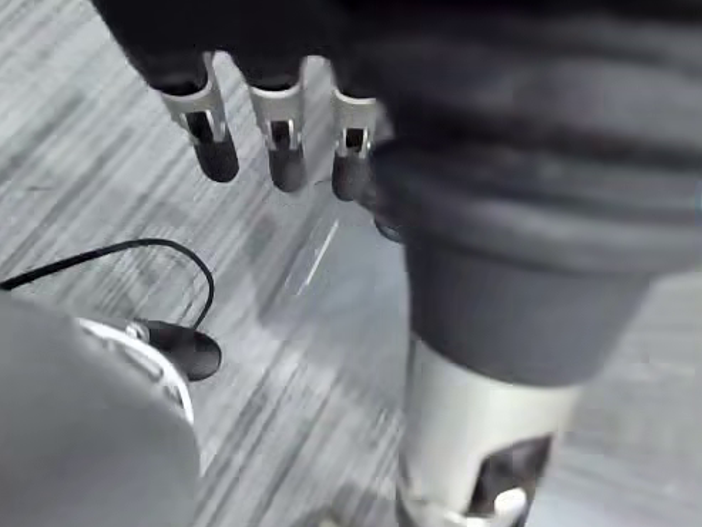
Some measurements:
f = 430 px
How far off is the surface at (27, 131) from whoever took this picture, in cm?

I'd estimate 55.0 centimetres.

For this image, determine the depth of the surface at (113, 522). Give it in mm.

The depth is 107 millimetres.

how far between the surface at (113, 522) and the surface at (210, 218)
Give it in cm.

About 53.8 centimetres, straight-line.

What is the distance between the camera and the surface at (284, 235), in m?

0.643 metres, roughly.

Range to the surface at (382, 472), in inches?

The camera is 25.4 inches from the surface at (382, 472).

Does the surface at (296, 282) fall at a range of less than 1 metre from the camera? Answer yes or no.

yes

